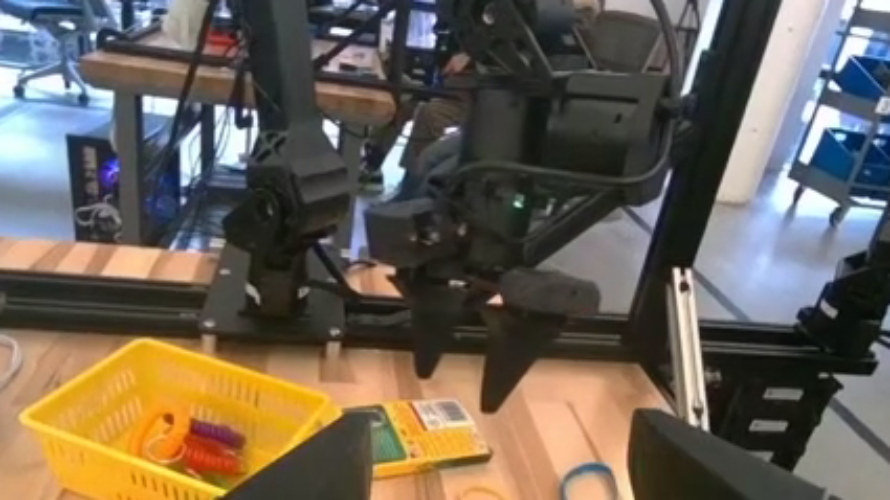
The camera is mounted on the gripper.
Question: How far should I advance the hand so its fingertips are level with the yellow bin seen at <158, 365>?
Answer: About 34.5 centimetres

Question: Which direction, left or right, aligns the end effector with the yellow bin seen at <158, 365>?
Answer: Left

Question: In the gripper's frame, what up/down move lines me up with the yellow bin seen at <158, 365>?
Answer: 13.8 centimetres down

